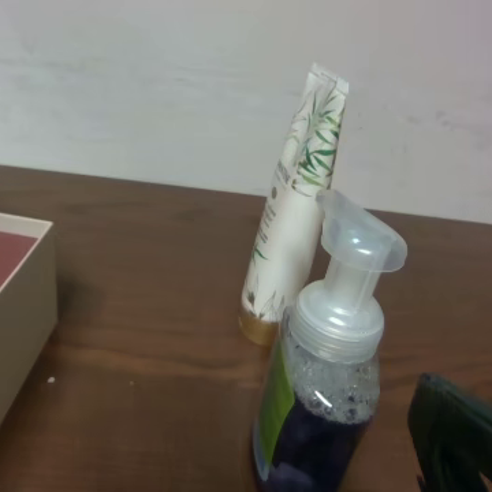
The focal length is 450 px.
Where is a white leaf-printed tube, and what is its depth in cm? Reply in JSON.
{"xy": [286, 239], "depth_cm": 30.8}
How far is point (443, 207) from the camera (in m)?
0.611
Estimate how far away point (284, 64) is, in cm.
52.2
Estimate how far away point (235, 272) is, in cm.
44.3
